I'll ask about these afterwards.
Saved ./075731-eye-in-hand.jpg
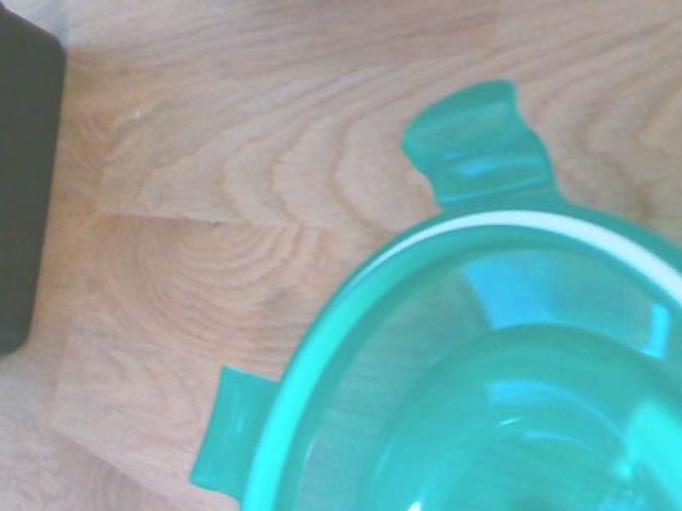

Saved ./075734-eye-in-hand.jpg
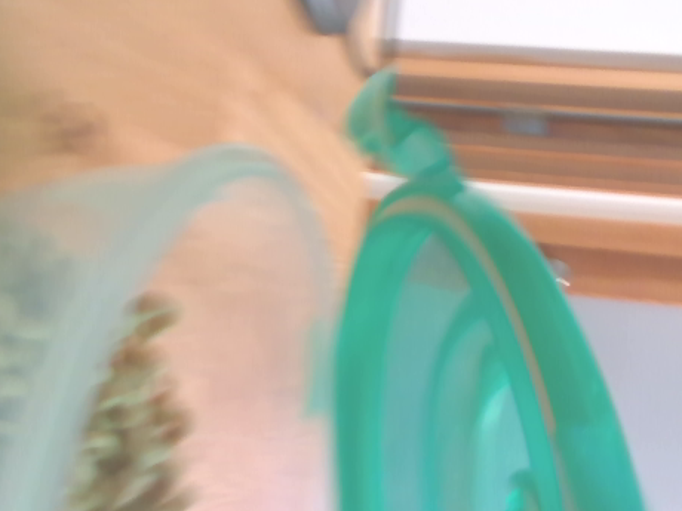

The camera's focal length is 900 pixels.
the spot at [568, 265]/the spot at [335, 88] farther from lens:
The spot at [568, 265]
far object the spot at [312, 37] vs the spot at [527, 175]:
The spot at [527, 175]
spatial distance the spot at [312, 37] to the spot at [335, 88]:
5.0 centimeters
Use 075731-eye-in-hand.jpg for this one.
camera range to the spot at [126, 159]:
38.8 centimeters
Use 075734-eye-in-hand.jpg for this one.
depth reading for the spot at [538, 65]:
135.5 centimeters
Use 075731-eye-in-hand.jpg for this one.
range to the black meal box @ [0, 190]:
43.0 centimeters
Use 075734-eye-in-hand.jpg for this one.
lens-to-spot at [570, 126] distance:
175.5 centimeters
